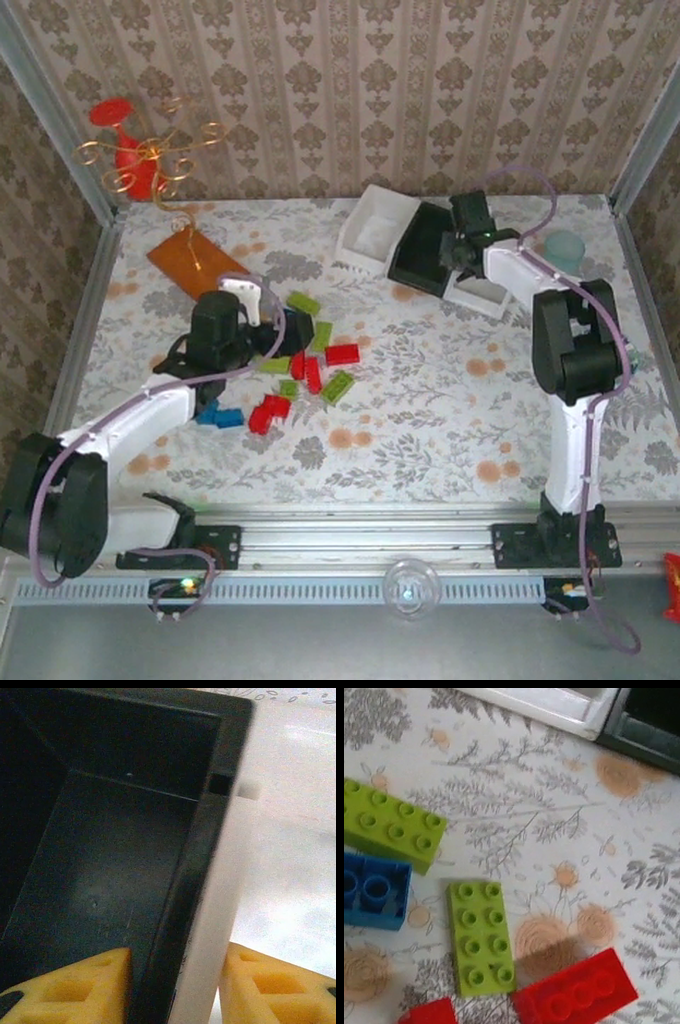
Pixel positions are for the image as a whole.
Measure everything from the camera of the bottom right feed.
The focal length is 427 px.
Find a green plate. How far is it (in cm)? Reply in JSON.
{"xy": [480, 935], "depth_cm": 23.5}
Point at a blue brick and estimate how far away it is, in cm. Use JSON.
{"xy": [358, 888], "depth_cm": 22.0}
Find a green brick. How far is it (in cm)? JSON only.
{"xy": [382, 824], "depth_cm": 23.4}
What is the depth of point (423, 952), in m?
0.229
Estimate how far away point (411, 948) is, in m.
0.228
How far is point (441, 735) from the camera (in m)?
0.307
